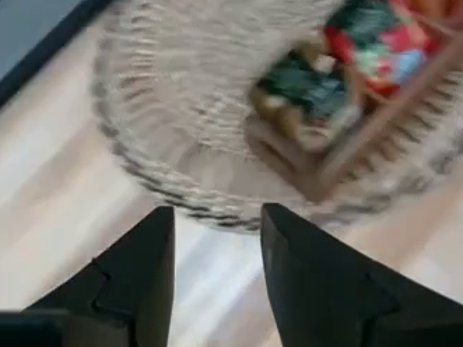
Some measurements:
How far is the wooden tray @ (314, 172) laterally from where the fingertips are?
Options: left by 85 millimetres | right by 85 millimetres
right by 85 millimetres
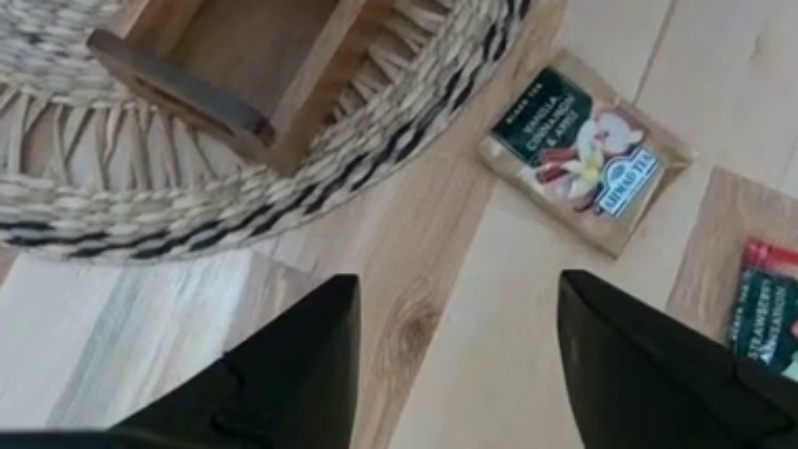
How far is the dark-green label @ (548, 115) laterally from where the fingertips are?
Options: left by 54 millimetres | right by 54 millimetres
right by 54 millimetres
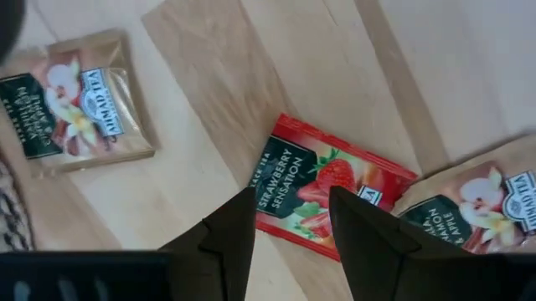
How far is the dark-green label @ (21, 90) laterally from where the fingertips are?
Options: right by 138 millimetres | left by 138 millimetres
left by 138 millimetres
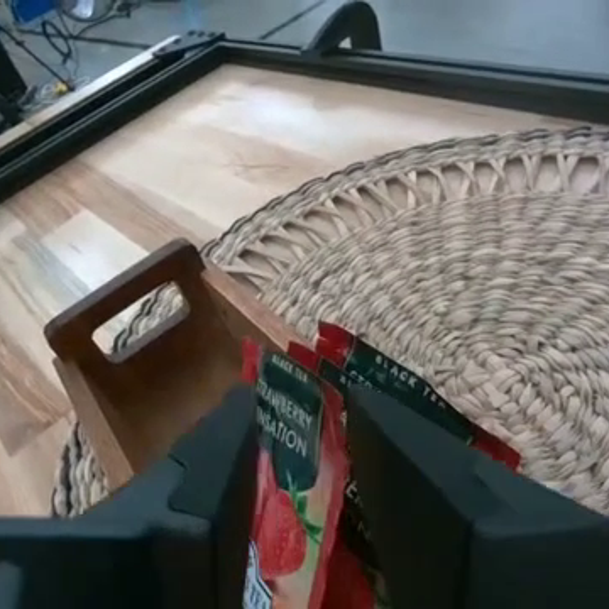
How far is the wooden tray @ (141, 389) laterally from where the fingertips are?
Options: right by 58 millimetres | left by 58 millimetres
left by 58 millimetres
